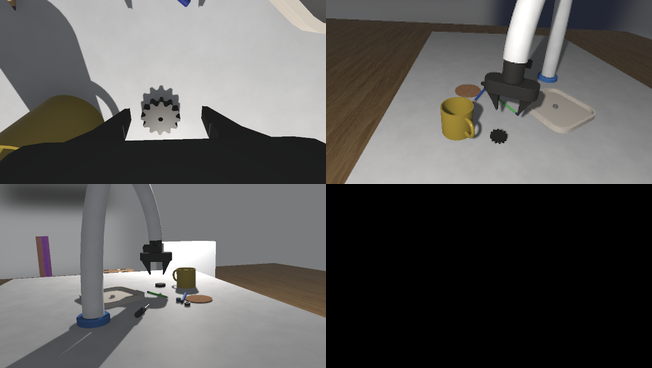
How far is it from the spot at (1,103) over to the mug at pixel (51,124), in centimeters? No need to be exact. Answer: 11
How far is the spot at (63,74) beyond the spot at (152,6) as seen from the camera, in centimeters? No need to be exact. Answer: 3
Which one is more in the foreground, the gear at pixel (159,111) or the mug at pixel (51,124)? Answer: mug
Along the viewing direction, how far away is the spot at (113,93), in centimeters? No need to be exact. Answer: 19
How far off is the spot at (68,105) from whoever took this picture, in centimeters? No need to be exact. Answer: 17
